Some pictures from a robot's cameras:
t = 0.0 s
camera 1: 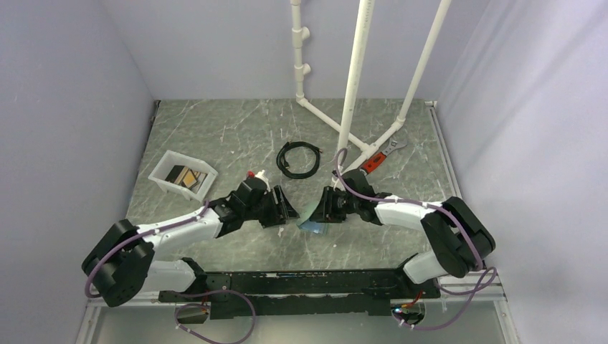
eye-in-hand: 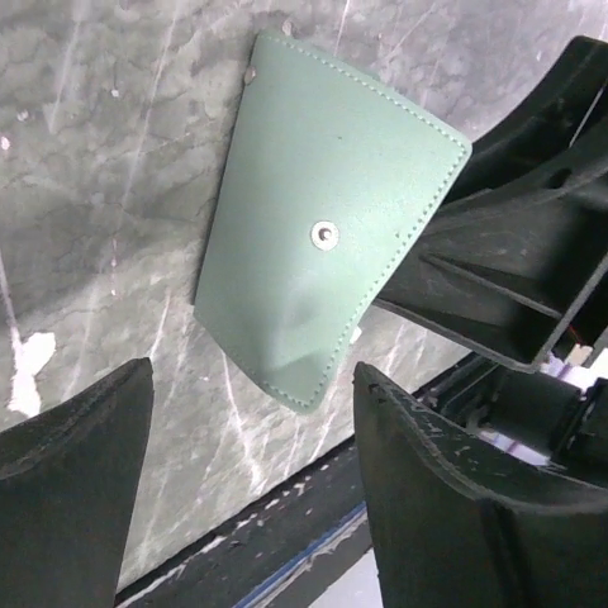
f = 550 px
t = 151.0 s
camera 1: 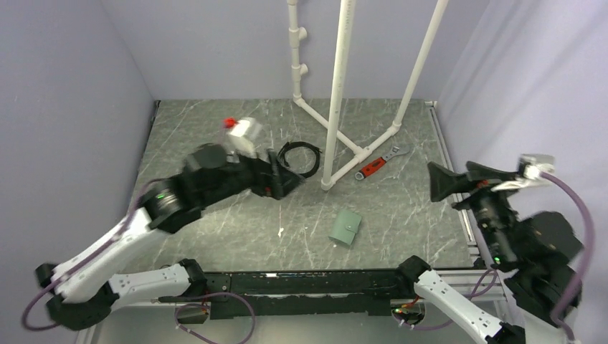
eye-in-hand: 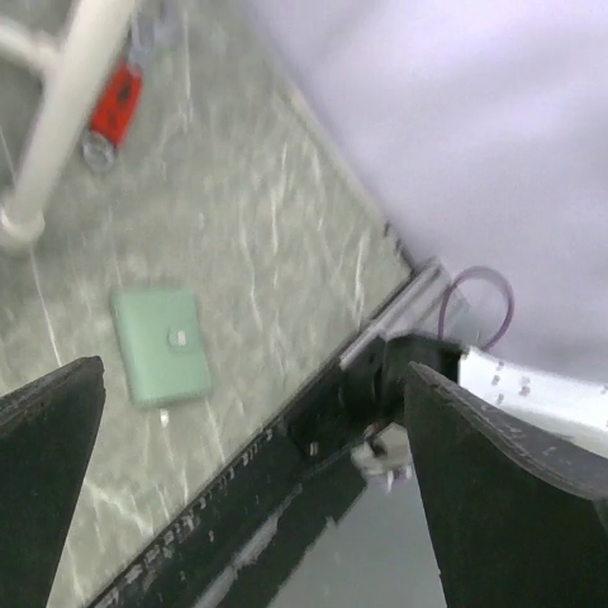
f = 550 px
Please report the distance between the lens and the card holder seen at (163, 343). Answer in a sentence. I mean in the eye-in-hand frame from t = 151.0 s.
From where the picture was taken, the card holder seen at (163, 343) is about 52.7 cm away.

